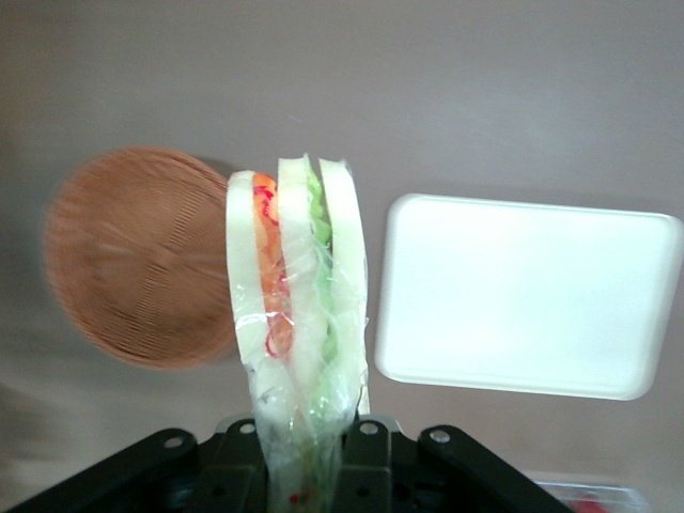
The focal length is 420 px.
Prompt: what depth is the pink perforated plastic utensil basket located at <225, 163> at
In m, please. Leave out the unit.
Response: Pink perforated plastic utensil basket not visible.

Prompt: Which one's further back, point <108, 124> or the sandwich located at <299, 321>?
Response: point <108, 124>

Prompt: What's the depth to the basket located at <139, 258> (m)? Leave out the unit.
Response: 0.577

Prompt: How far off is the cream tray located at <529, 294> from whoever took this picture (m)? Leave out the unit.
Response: 0.569

